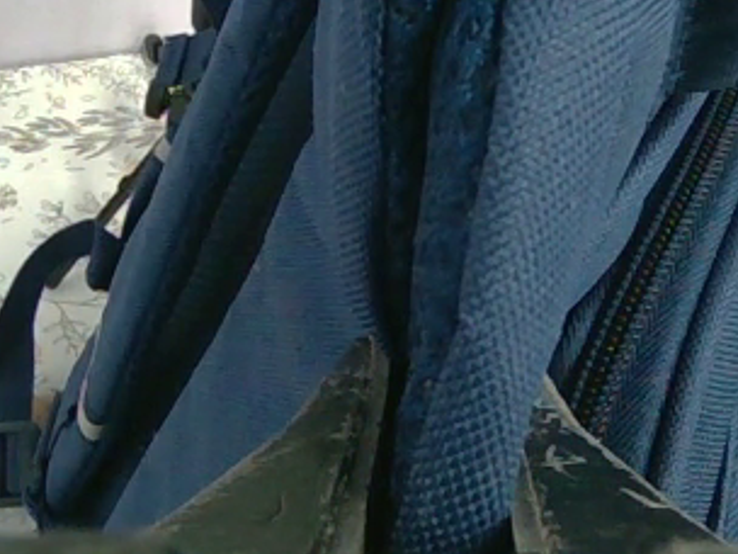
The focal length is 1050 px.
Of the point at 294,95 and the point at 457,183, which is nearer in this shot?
the point at 457,183

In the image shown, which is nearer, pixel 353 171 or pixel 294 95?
pixel 353 171

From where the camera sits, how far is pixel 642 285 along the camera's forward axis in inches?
5.88

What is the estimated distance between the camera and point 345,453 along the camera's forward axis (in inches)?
3.88

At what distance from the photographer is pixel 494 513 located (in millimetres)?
89

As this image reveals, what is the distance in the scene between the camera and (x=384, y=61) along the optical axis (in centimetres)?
9.8

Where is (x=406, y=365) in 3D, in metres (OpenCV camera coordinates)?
(0.004, 0.008, 0.100)

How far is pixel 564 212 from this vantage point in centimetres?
9.2

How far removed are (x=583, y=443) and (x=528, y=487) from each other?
0.013 m

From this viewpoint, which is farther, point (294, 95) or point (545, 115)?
point (294, 95)

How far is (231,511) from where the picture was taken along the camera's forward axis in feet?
0.286

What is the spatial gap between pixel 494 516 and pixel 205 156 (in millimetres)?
113

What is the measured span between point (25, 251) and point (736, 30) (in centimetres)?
50.3

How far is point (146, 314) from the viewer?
20.7 cm

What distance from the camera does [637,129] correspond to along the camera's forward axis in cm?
9.9

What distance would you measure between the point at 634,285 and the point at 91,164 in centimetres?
50.0

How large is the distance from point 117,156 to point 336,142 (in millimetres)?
530

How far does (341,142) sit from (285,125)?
8.0 cm

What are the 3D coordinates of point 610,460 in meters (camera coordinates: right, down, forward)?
(0.023, 0.017, 0.096)

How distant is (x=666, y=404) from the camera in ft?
0.491

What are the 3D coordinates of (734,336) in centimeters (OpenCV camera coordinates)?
(5.7, 0.9, 15.9)
